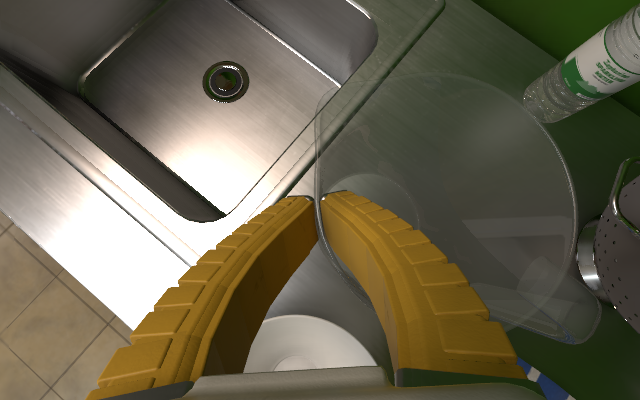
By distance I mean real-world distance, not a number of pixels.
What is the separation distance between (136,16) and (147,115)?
0.206m

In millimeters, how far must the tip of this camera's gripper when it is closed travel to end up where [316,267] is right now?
184

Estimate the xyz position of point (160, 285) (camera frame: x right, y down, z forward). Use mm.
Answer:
(-184, 99, 327)

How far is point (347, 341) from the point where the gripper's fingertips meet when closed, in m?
0.154

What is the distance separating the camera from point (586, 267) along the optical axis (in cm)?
34.3

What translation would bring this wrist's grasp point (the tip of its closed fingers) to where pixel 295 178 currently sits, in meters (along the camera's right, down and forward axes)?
(-0.030, -0.036, 0.183)

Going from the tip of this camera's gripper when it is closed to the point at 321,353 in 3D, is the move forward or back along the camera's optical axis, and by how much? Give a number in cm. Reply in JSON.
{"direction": "forward", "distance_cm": 12.9}

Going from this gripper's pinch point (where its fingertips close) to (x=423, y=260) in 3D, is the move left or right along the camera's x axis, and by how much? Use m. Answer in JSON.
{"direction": "right", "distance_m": 0.033}

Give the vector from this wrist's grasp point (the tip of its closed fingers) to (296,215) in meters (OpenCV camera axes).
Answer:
(-0.012, -0.002, -0.027)

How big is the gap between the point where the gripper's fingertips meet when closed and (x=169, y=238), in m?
0.244

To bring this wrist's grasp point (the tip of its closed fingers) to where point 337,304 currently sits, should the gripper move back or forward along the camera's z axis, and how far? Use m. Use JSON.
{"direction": "forward", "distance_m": 0.163}

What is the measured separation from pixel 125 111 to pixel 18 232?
1.162 meters

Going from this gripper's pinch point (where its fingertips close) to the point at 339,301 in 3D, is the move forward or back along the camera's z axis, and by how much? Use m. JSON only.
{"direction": "forward", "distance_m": 0.164}

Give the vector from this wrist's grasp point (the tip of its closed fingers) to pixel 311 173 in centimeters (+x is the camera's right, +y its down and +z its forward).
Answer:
(-1.1, -4.3, 18.9)

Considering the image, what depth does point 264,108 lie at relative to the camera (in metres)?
0.552

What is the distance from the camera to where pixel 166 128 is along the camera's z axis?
0.536 metres

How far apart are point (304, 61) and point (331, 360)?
1.737 feet

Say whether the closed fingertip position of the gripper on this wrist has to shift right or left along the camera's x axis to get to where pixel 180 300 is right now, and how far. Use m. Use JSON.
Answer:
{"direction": "left", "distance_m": 0.042}

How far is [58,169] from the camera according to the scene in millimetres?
345

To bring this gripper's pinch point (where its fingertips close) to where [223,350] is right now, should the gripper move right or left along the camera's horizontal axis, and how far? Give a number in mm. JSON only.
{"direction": "left", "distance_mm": 27}
